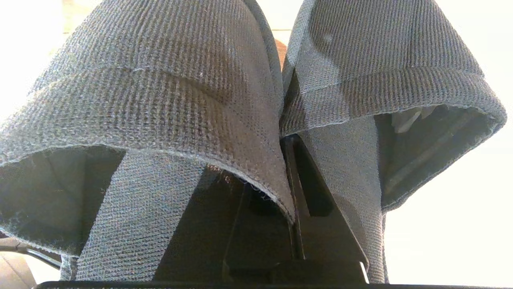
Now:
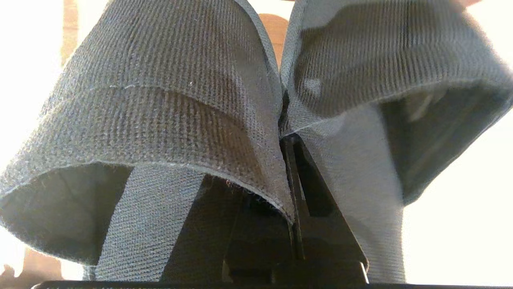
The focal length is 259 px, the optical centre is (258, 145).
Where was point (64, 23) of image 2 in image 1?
out of view
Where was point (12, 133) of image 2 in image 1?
out of view
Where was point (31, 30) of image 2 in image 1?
out of view
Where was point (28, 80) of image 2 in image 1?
out of view
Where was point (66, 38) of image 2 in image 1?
out of view
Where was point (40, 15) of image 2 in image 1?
out of view
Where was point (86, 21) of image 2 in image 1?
out of view
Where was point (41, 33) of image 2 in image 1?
out of view
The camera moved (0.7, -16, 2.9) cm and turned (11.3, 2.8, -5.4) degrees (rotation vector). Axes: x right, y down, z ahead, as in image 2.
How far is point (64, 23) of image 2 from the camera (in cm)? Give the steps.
In image 1: out of view, so can't triangulate
Depth by eye: about 33.1 cm
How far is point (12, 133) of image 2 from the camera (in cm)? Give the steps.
In image 1: out of view, so can't triangulate
Depth by eye: about 35.9 cm
